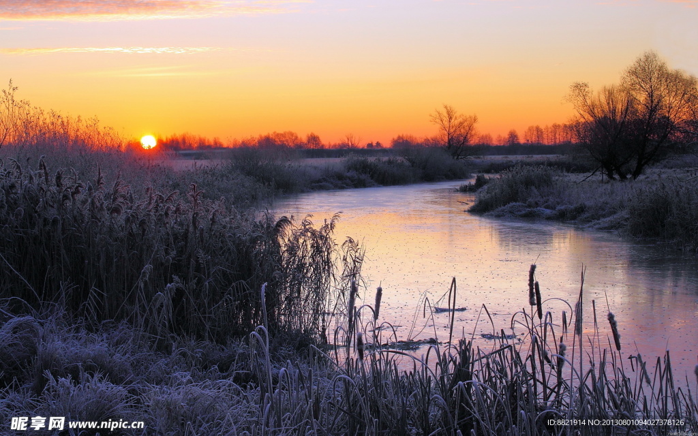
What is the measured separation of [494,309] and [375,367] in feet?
13.7

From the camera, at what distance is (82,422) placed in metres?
3.11

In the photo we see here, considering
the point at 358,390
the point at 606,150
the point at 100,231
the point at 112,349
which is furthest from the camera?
the point at 606,150

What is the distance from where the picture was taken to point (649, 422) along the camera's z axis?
123 inches

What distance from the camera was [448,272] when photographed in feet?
31.0

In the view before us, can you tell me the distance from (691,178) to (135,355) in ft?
46.6

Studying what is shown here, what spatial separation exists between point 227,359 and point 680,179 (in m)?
14.4

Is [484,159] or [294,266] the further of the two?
[484,159]

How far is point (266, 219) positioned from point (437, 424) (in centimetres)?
346

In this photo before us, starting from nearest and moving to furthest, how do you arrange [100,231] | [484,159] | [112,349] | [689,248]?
[112,349], [100,231], [689,248], [484,159]

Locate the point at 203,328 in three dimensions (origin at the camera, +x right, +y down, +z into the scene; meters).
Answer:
(-1.34, 1.02, 5.37)

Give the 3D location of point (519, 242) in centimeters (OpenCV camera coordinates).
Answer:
(380, 55, 1300)

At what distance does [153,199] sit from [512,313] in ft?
13.9

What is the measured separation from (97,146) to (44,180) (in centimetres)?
1285

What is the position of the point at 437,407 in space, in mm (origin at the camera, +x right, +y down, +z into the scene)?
(552, 1187, 3652)

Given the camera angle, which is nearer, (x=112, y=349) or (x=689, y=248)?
(x=112, y=349)

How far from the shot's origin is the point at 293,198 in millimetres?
27266

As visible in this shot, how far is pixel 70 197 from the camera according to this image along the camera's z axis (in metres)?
5.59

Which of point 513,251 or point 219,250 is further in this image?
point 513,251

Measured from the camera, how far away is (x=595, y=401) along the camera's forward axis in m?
3.18

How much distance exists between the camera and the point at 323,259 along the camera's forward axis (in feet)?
21.0

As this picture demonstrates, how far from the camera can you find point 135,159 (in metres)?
19.2

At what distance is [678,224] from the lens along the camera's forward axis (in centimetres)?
1211
